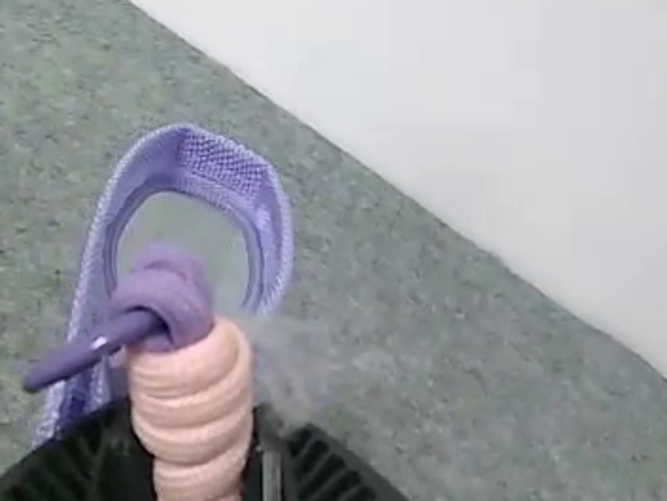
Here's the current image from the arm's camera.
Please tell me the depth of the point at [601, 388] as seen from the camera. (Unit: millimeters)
528 millimeters
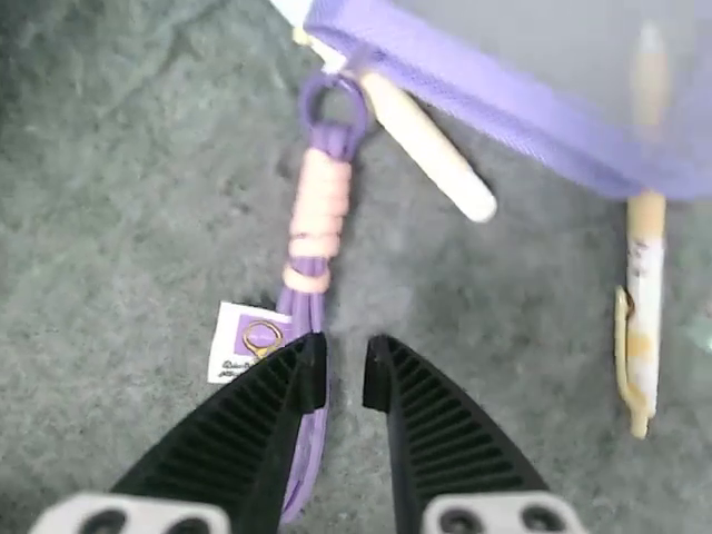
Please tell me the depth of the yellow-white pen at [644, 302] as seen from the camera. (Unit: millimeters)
184 millimeters
